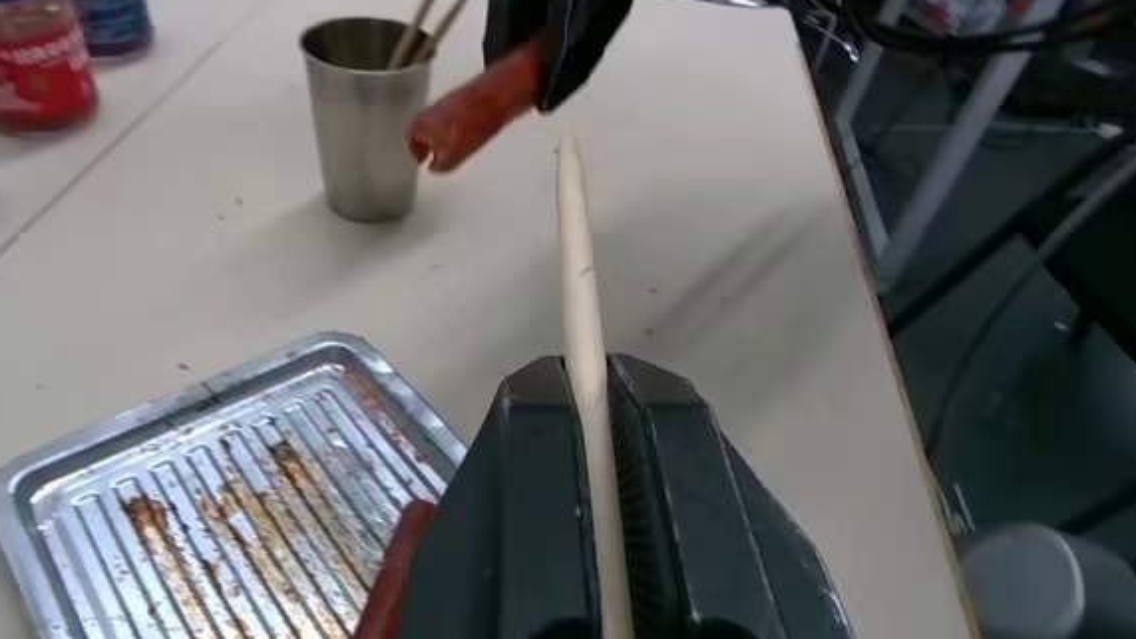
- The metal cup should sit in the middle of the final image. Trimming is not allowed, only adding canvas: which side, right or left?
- Left
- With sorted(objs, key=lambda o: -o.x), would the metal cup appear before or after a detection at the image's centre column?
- After
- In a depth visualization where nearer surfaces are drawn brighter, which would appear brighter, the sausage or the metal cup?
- The sausage
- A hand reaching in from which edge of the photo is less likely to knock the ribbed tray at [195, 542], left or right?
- Right
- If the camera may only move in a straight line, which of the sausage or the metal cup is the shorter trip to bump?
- The sausage
